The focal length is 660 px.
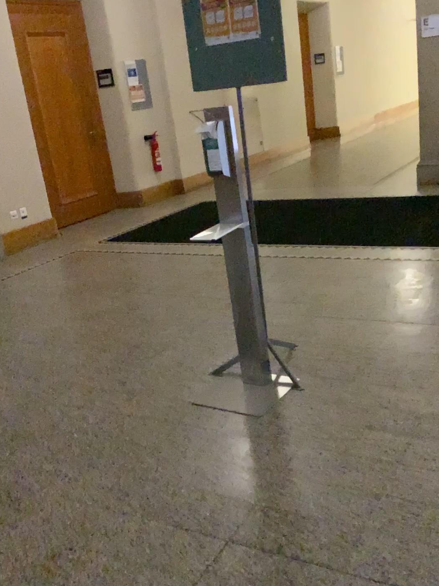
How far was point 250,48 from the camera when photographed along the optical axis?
113 inches

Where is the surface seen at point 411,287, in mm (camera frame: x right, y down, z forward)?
(1271, -35, 4297)

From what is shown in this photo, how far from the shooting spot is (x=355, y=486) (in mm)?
2368

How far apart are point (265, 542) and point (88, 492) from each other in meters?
0.78

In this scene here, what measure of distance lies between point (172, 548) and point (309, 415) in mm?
954

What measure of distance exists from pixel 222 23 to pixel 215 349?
173 cm

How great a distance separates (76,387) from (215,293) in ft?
4.84

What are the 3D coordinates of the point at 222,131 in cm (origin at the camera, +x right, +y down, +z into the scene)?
(1, -69, 283)

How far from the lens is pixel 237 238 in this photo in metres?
3.06

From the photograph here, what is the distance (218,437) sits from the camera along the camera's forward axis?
2.84 meters

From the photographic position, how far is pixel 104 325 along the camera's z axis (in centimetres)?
438

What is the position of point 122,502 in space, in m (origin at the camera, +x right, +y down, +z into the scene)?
(-0.36, 0.78, 2.48)

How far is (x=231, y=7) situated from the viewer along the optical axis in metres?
2.90

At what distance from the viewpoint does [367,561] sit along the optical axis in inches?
78.9

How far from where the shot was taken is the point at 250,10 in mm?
2830

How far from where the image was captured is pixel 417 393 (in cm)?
295
